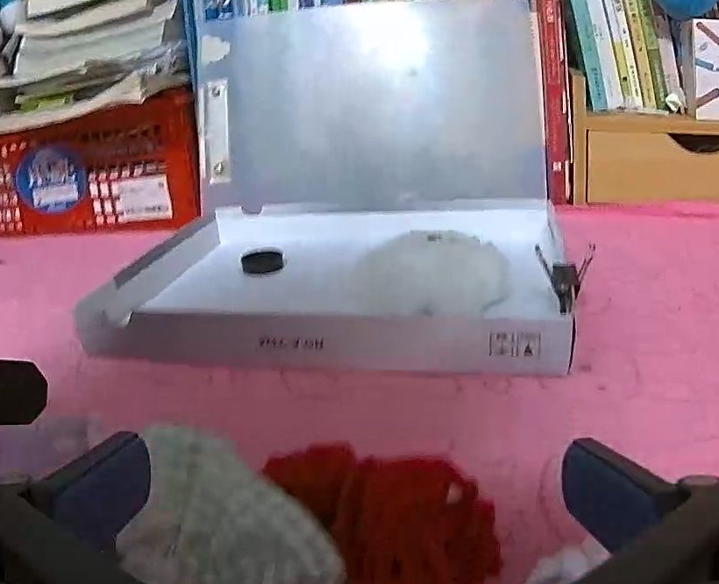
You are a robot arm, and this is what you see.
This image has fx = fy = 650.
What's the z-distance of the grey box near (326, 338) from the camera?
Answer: 0.346 metres
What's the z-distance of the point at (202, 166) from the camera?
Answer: 0.585 metres
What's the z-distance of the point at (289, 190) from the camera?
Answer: 0.585 metres
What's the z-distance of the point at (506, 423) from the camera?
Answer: 0.298 metres
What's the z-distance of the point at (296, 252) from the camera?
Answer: 0.527 metres
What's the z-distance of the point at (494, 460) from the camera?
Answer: 0.272 metres
